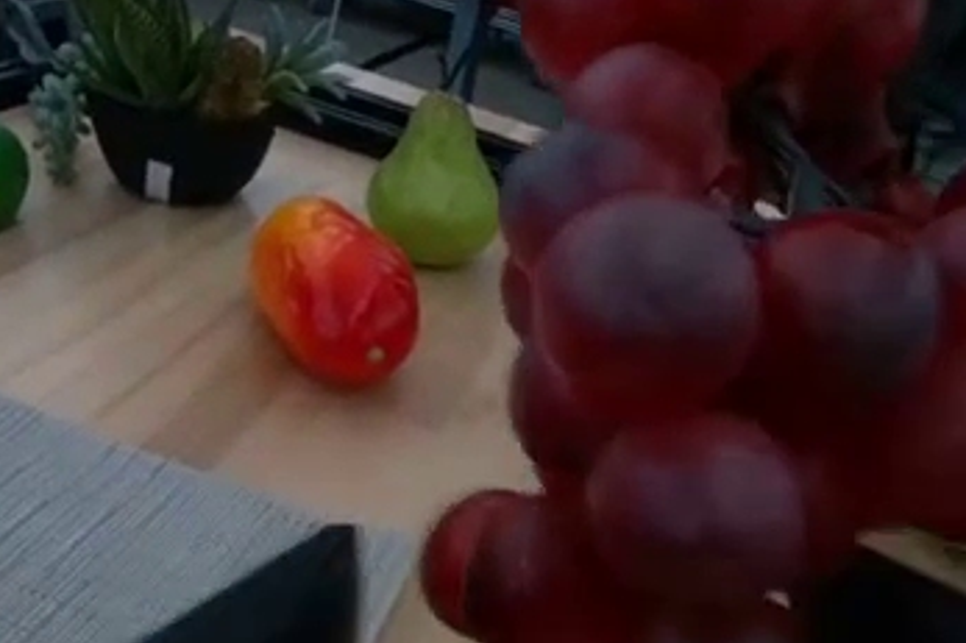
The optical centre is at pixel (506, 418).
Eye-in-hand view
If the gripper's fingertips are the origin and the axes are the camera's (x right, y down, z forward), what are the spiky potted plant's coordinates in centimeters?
(-17.0, -18.5, 34.0)

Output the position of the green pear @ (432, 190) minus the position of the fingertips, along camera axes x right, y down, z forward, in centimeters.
(-4.8, -13.9, 36.7)

